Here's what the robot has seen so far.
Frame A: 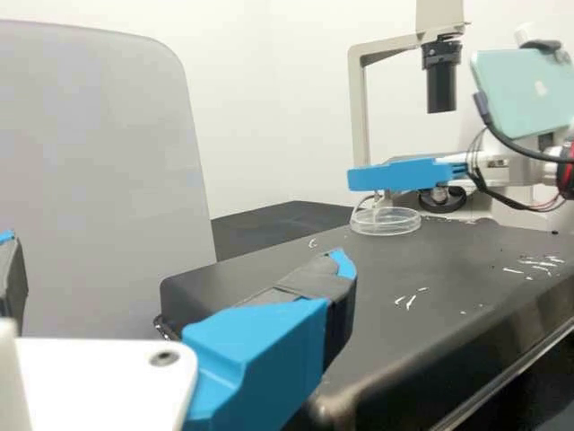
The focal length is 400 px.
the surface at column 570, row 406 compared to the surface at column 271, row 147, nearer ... surface at column 570, row 406
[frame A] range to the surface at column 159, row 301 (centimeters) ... 42.0
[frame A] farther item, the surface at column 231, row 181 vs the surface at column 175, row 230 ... surface at column 231, row 181
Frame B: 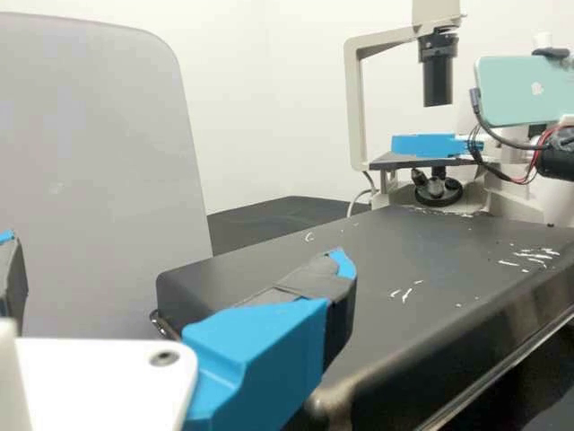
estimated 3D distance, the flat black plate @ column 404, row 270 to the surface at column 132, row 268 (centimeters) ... 25.9
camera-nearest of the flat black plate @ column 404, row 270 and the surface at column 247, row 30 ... flat black plate @ column 404, row 270
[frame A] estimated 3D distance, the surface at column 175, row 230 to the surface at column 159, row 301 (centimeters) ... 7.5
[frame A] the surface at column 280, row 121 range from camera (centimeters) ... 151.0
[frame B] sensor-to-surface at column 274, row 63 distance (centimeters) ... 145.4
